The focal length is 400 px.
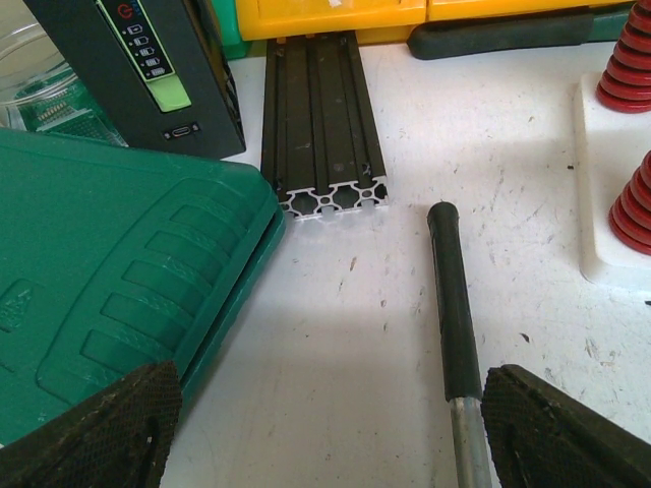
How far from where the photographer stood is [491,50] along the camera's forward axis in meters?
0.248

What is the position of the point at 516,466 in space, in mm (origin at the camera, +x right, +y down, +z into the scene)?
(38, 45, 81)

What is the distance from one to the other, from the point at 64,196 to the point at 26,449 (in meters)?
0.128

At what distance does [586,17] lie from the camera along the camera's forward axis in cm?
22.7

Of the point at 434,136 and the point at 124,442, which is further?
the point at 434,136

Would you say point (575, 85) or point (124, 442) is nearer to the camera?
point (124, 442)

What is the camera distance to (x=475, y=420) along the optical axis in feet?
0.404

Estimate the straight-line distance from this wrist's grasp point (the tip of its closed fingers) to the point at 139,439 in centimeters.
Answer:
4.3

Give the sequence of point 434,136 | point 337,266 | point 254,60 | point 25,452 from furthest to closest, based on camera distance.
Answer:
point 254,60, point 434,136, point 337,266, point 25,452

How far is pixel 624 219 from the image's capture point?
14.5 cm

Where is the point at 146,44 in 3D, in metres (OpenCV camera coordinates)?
(-0.083, -0.092, 0.176)

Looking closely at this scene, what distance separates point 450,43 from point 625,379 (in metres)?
0.207

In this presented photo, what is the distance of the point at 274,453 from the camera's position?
0.451 feet

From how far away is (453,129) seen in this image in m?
0.216

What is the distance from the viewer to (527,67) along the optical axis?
23.7cm

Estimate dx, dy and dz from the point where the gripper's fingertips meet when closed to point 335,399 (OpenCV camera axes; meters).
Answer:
(0.000, 0.021, 0.049)

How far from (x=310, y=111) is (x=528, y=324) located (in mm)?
149

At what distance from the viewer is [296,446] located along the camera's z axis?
13.8cm

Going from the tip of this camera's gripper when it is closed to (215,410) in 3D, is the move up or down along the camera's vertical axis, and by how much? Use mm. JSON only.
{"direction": "down", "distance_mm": 27}

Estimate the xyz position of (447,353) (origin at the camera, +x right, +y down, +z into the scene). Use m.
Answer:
(0.040, 0.036, 0.137)

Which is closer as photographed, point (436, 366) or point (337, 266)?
point (436, 366)

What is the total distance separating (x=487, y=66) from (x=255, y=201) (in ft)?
0.592

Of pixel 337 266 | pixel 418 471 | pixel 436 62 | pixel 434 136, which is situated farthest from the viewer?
pixel 436 62

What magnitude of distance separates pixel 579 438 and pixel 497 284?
10.4 centimetres

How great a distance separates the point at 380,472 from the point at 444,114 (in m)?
0.184

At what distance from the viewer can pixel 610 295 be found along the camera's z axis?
0.151 metres

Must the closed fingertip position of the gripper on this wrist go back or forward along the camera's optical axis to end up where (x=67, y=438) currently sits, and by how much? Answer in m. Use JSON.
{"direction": "back", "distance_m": 0.035}
